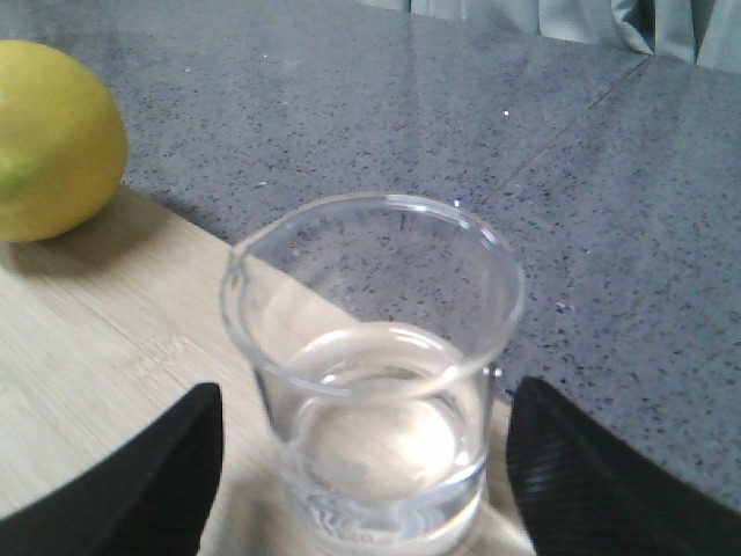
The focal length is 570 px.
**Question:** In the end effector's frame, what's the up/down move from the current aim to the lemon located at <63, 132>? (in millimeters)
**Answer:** Up: 48 millimeters

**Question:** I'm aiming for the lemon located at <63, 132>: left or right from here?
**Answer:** Left

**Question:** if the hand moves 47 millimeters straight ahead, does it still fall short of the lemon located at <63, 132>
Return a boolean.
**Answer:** True

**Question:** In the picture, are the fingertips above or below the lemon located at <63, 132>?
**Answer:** Below

